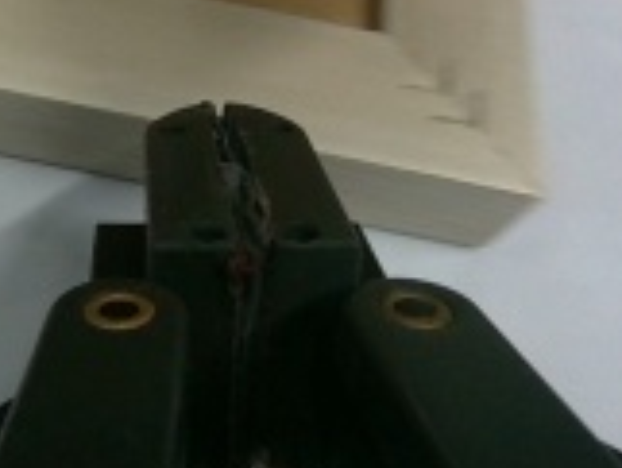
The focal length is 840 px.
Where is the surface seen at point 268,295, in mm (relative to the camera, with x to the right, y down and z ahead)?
(-4, 5, 77)

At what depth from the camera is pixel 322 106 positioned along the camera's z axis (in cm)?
12.1

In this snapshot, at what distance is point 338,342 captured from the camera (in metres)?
0.076

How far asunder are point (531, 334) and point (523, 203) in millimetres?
20

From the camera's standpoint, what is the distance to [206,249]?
0.248ft

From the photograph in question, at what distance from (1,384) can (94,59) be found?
4.8 cm

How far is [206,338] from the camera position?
0.078m

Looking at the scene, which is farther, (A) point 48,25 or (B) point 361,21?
(B) point 361,21

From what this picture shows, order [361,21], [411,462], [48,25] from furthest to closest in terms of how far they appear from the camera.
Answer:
1. [361,21]
2. [48,25]
3. [411,462]

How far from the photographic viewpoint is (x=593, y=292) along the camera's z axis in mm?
142

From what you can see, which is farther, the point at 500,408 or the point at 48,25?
the point at 48,25

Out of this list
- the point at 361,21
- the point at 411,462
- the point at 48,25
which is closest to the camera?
the point at 411,462

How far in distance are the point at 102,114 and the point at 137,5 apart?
0.022 m

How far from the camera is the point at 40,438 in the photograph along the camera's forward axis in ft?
0.185

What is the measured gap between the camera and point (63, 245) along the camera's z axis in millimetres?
120

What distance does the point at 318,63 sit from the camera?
0.132 meters

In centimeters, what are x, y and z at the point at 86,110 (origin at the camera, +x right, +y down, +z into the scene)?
(-3.2, -1.8, 11.6)

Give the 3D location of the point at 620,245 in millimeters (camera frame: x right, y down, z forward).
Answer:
(48, 1, 147)

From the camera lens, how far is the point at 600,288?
0.468ft

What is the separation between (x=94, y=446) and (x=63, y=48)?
79mm

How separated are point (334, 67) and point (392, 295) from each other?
0.064 metres
